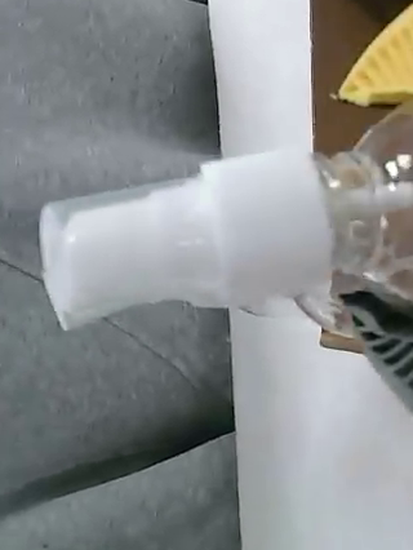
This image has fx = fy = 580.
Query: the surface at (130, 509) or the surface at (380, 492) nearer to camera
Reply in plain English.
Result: Of the surface at (130, 509) and the surface at (380, 492), the one in front from the camera's view is the surface at (380, 492).
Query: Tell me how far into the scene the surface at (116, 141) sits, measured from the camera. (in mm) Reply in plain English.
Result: From the viewpoint of this photo, the surface at (116, 141) is 393 millimetres away.
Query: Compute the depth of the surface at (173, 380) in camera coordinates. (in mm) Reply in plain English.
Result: The z-distance from the camera to the surface at (173, 380) is 422 millimetres.
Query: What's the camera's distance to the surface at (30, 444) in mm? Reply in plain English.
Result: The distance from the camera to the surface at (30, 444) is 376 millimetres.
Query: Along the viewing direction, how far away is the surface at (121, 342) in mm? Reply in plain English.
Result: Measured from the camera, the surface at (121, 342) is 401 millimetres away.
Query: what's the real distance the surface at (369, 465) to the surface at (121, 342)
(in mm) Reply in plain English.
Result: A straight line from the surface at (369, 465) to the surface at (121, 342) would be 186 millimetres long.
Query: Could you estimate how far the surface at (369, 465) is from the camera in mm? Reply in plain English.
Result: The photo places the surface at (369, 465) at a depth of 279 millimetres.
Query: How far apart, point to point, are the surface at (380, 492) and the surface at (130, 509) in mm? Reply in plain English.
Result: Taking depth into account, the surface at (380, 492) and the surface at (130, 509) are 184 millimetres apart.
